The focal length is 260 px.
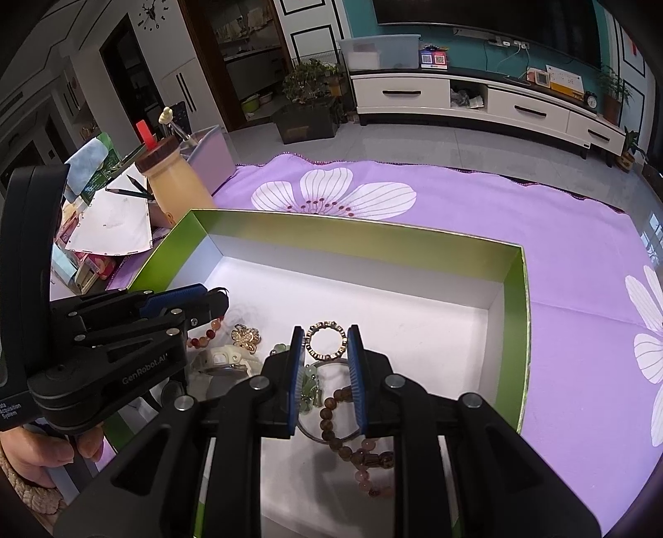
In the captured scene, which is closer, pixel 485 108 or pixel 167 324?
pixel 167 324

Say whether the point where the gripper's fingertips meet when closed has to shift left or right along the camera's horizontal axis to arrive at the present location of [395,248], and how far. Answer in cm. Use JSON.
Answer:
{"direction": "right", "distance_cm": 4.2}

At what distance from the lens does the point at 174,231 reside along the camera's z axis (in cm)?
20.9

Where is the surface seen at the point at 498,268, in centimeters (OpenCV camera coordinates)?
(10.7, -0.1, 13.5)

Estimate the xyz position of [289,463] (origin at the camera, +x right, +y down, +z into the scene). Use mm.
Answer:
(-26, 131, 133)

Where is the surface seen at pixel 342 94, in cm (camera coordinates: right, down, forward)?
(10.3, -122.9, 149.3)

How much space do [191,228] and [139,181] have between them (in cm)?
22.9

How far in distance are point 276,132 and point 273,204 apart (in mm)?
1864

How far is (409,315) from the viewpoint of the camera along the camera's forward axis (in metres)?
0.186

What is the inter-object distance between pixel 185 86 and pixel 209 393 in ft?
9.574

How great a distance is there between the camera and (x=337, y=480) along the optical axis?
121mm

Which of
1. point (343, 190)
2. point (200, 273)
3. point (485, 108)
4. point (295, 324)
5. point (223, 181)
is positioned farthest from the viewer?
point (485, 108)

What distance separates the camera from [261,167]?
15.27 inches

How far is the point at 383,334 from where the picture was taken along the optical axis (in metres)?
0.181

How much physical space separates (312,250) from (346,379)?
0.329 feet

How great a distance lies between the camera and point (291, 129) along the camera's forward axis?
151.8 centimetres

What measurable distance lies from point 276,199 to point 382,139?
130.2cm

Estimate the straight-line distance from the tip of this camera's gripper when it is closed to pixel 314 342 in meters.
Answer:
0.008

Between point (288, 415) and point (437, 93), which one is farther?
point (437, 93)

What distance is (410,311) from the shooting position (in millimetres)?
187

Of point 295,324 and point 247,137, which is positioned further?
point 247,137

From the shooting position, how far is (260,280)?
0.240 meters

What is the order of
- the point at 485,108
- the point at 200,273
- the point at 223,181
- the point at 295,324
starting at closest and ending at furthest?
the point at 295,324, the point at 200,273, the point at 223,181, the point at 485,108

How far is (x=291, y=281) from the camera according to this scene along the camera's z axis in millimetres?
231

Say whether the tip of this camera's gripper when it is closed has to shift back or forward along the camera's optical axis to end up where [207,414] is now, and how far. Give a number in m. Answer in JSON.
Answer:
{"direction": "back", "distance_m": 0.063}

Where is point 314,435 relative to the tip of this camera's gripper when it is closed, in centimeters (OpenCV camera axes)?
(-1.0, 7.5, 1.4)

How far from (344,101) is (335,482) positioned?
6.409ft
